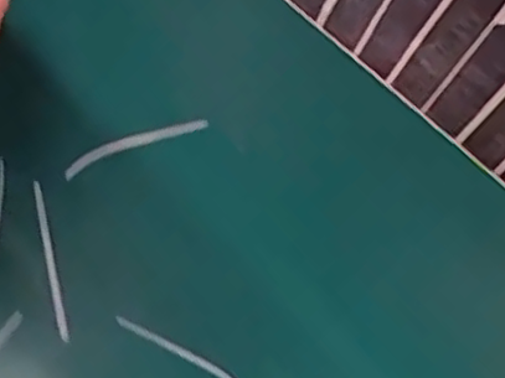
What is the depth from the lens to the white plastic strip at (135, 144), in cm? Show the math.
Opposite edges: (64, 173), (206, 119)
True span across the view: about 5.1 cm
Span in the image = sqrt((206 - 64)^2 + (173 - 119)^2) = 152 px
Focal length: about 790 px
Depth = focal length * true span / span in the image = 790 * 5.1 / 152 = 26.5 cm
